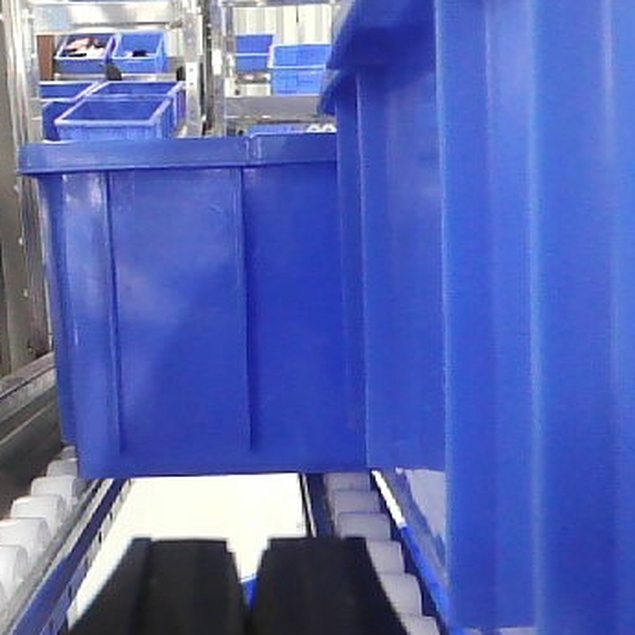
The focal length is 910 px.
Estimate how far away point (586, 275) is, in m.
0.15
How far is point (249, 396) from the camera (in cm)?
47.5
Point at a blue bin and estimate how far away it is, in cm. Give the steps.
Pixel: (197, 264)
Edges: (186, 141), (198, 474)
Apparent span = √((198 - 186)² + (474 - 141)²) = 333 px
Actual span ≈ 17.5 cm
Depth = focal length · actual span / apparent span = 910 · 17.5 / 333 = 47.8 cm
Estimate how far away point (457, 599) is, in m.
0.21
